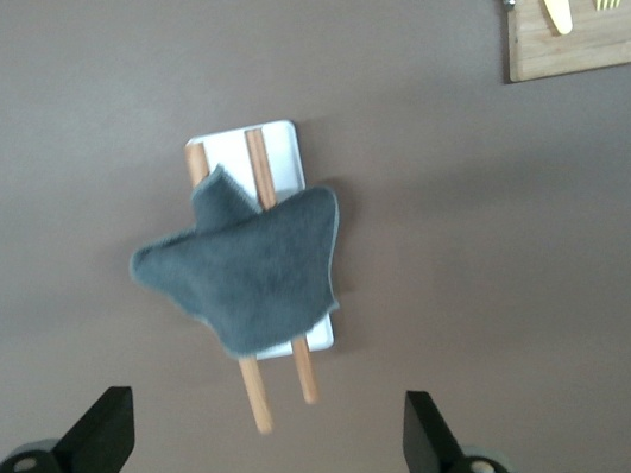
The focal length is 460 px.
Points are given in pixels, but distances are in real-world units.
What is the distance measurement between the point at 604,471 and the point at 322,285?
0.44m

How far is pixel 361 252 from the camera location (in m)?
0.47

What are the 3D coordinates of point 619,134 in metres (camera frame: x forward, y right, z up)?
(0.448, 0.290, 0.097)

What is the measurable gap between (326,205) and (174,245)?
0.13 metres

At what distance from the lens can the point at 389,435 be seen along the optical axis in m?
0.54

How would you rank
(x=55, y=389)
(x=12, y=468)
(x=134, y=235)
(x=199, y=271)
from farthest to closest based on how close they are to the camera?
1. (x=55, y=389)
2. (x=134, y=235)
3. (x=199, y=271)
4. (x=12, y=468)

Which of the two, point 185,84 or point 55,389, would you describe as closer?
point 185,84

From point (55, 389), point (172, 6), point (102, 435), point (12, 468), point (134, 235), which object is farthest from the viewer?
point (55, 389)

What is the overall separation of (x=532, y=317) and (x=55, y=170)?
1.691ft

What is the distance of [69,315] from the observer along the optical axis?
19.11 inches

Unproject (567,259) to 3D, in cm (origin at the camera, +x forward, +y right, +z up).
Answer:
(48.1, 25.9, -2.4)

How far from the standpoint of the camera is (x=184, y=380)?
511 millimetres

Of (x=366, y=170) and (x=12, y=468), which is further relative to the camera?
(x=366, y=170)

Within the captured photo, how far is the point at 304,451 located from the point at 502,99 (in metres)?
0.44

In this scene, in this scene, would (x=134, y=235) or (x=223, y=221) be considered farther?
(x=134, y=235)

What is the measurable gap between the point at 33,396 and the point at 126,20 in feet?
1.38

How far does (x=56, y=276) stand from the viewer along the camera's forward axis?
0.47m

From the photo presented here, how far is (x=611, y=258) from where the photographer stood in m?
0.48

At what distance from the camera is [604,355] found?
0.51 metres

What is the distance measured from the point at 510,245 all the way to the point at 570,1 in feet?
0.73

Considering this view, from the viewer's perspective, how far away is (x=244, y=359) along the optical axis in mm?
363

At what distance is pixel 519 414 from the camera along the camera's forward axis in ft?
1.74

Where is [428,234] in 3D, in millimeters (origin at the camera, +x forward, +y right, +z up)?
(471, 114, 2)
